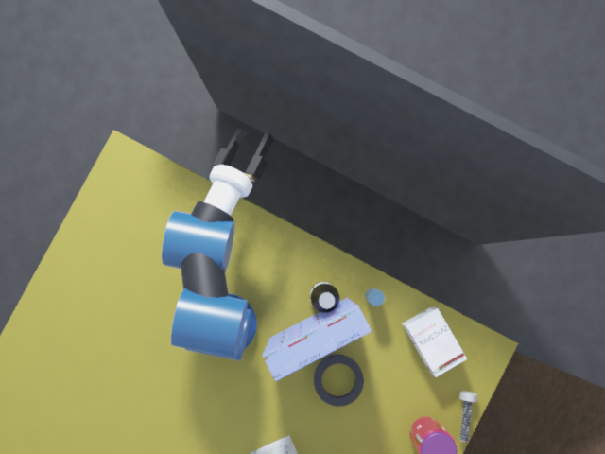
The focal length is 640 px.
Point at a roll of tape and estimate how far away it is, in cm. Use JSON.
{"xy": [351, 393], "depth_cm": 141.5}
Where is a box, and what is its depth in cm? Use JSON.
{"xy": [434, 341], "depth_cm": 138.3}
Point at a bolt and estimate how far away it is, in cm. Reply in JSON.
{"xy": [466, 413], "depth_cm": 141.1}
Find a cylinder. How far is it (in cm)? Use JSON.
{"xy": [374, 297], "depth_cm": 137.2}
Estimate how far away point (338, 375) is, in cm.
144.1
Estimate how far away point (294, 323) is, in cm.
144.8
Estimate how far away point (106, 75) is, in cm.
235.0
